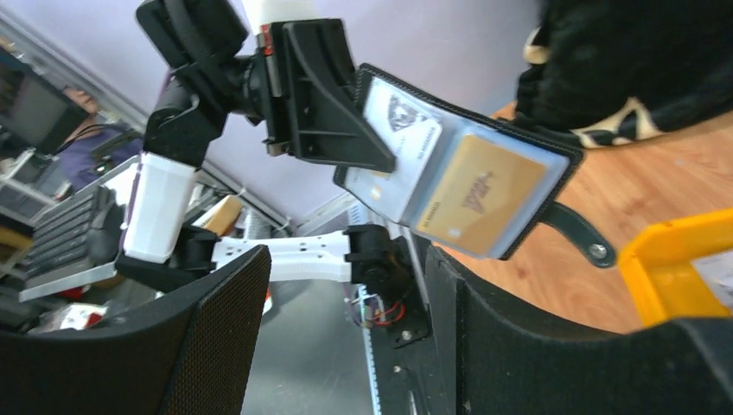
The scene depth at the tan card at [489, 181] is 23.2 centimeters.
The tan card at [489, 181] is roughly 5.2 centimeters across.
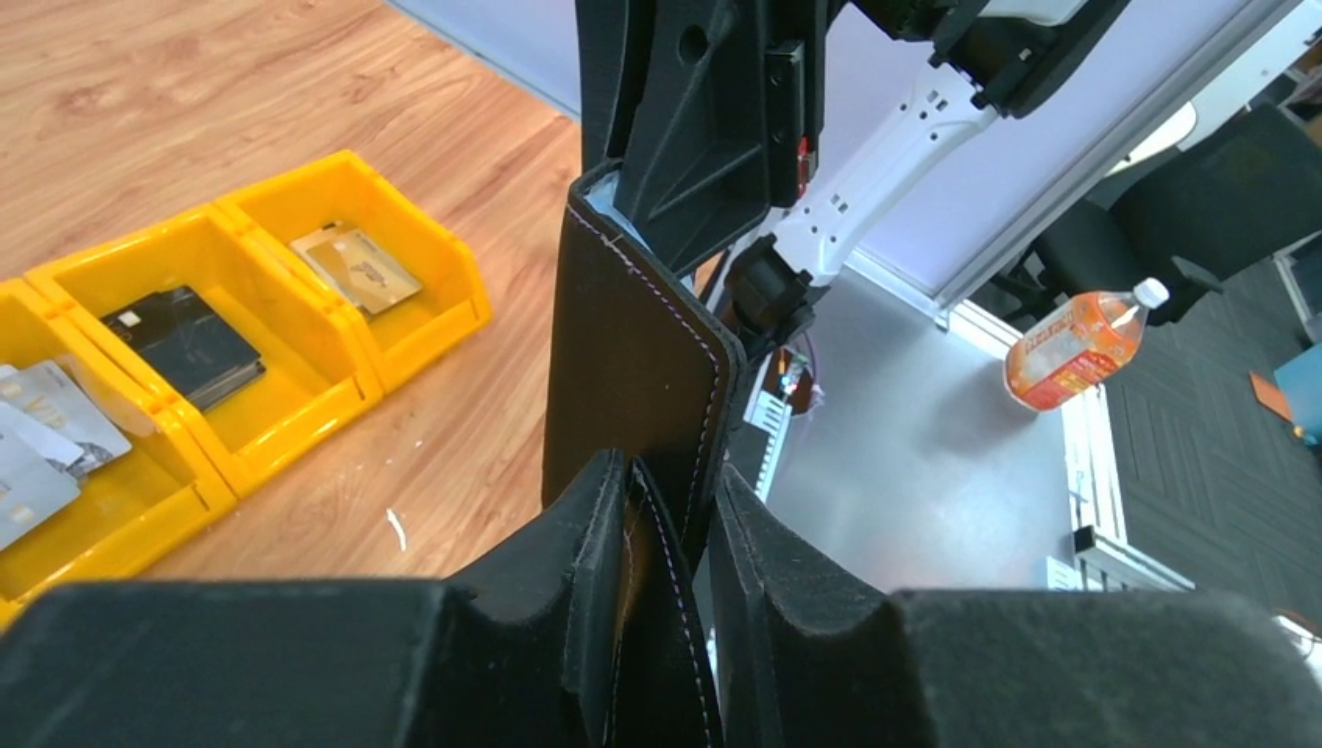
The scene depth at the orange bottle at [1081, 343] is 79.5 centimeters.
The orange bottle at [1081, 343] is roughly 9.7 centimeters across.
